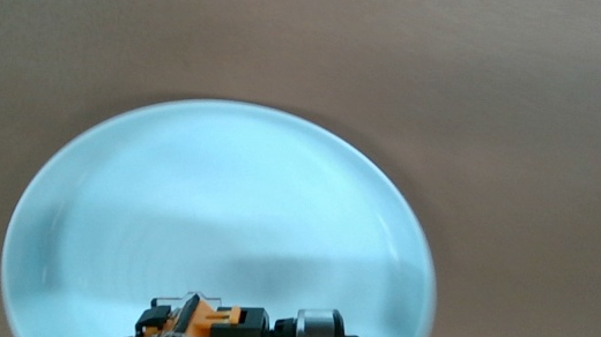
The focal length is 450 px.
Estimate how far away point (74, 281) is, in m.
0.22
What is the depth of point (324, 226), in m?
0.20
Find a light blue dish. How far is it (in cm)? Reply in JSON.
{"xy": [234, 202], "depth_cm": 20.0}
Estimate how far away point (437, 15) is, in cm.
16.9
